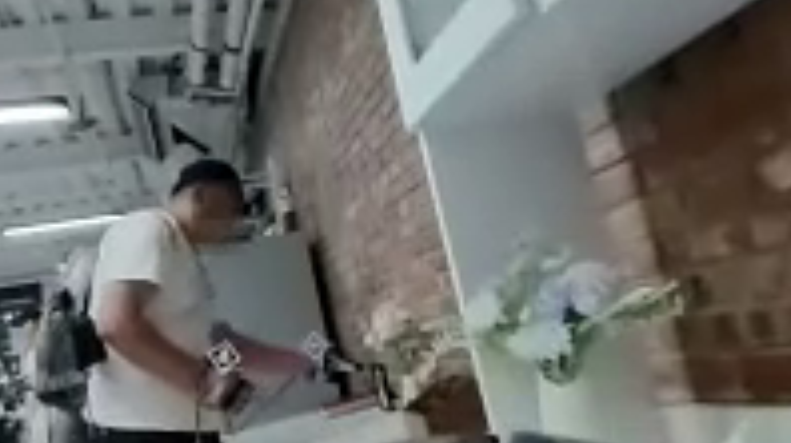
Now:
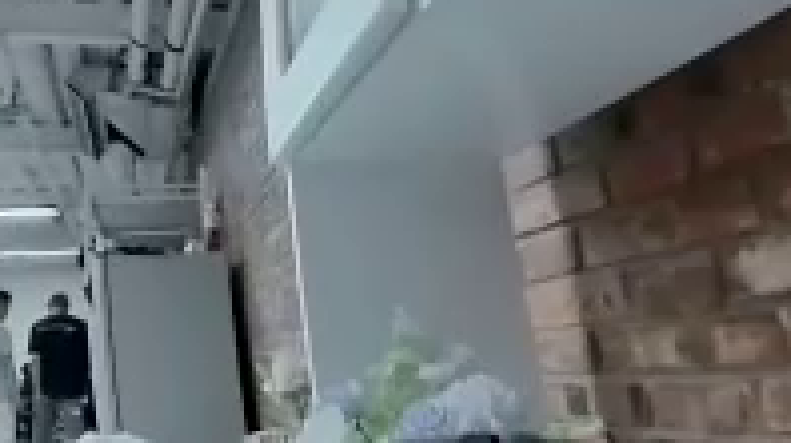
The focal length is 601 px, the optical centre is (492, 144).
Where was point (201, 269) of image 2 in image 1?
[280, 249]
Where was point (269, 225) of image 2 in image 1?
[348, 200]
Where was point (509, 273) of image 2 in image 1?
[590, 202]
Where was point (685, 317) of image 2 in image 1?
[728, 214]
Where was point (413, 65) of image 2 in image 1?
[527, 47]
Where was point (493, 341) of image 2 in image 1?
[588, 244]
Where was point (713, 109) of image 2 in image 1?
[735, 57]
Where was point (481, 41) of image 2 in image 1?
[573, 27]
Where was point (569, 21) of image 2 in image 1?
[631, 8]
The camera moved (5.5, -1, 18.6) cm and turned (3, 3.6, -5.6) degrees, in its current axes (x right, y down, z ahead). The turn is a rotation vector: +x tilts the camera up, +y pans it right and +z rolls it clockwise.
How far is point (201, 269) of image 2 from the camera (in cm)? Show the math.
Same point in image 1: (280, 249)
Lens distortion: too large to triangulate
Depth ≈ 229.9 cm
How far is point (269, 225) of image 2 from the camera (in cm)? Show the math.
Same point in image 1: (348, 200)
Lens distortion: too large to triangulate
Depth ≈ 192.7 cm
